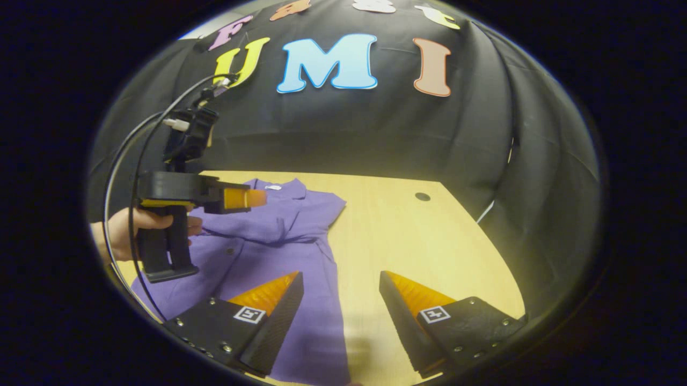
Next: the point at <474, 246> or the point at <439, 172>, which is closer to the camera? Answer: The point at <474, 246>.
What depth would a depth sensor at the camera report for the point at <302, 179>? Answer: 23.3 in.
Distance of the point at <304, 90> from the lens? Answer: 18.4 in.
Compared with the point at <439, 299>, is the point at <413, 193> farther from the camera? Answer yes or no. Answer: Yes.
What distance separates the point at <292, 219> from the camera? Answer: 14.1 in.
